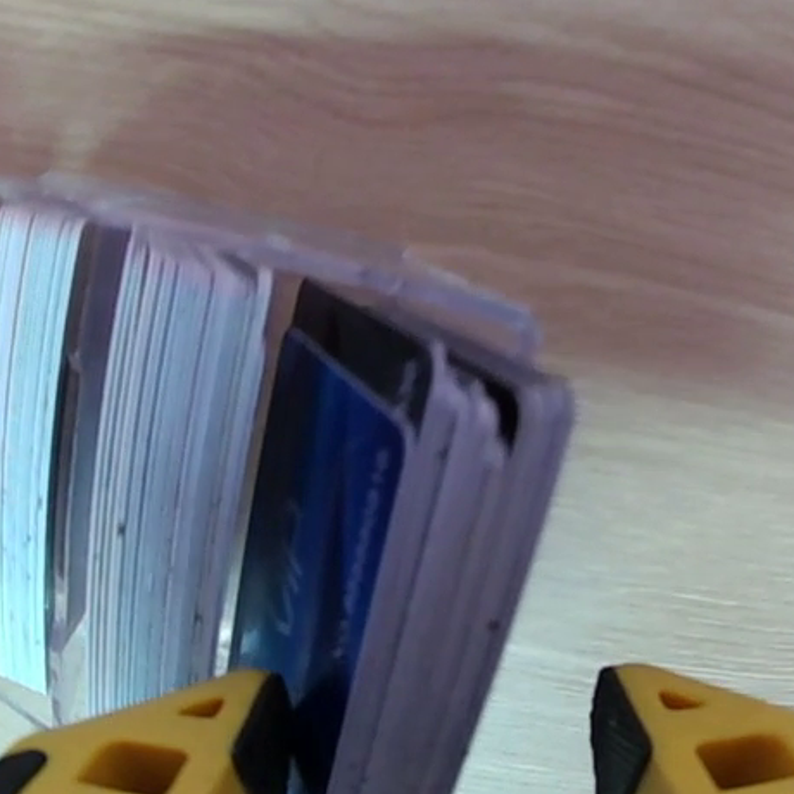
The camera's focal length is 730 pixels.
Question: Distance the end effector must still advance to draw even with the blue VIP card at column 333, row 449? Answer in cm.
Answer: 1.0

Question: The blue VIP card at column 333, row 449, left of the hand or right of it?
Answer: left

